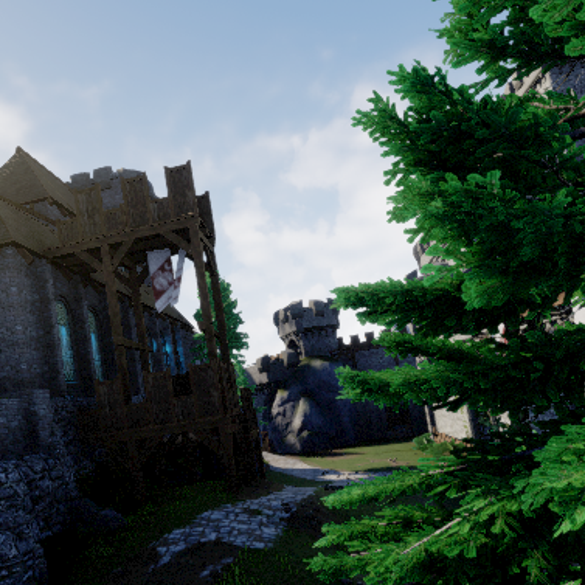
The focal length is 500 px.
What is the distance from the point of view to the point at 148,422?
60.9 feet

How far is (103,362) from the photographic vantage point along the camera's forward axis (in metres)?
24.5

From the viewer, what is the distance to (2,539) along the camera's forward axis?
1130 cm

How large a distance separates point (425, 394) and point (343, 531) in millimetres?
1460

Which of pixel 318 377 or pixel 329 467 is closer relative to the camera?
pixel 329 467

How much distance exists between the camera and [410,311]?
4148 mm

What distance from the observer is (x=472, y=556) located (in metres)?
2.99

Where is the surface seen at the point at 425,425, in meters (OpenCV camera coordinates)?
(14.57, 15.09, 55.95)

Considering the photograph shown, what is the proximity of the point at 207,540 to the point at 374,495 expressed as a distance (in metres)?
10.6

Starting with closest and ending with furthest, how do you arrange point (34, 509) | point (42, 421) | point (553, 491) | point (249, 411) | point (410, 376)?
1. point (553, 491)
2. point (410, 376)
3. point (34, 509)
4. point (42, 421)
5. point (249, 411)

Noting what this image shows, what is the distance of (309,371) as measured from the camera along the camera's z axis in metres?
58.8

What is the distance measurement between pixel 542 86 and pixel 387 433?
4090cm

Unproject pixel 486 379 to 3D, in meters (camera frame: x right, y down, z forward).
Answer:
(1.45, 0.69, 3.95)

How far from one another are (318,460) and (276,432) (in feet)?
33.9

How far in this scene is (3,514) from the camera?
11668 millimetres

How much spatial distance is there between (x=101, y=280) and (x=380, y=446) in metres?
34.0

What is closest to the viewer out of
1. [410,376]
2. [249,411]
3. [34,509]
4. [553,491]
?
[553,491]

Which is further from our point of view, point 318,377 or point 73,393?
point 318,377

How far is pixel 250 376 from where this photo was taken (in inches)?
2555

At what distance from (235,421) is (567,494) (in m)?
18.5

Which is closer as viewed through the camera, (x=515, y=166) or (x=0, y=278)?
(x=515, y=166)

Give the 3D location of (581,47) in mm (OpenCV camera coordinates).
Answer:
(1799, -1509, 3767)

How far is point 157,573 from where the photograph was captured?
11513 millimetres
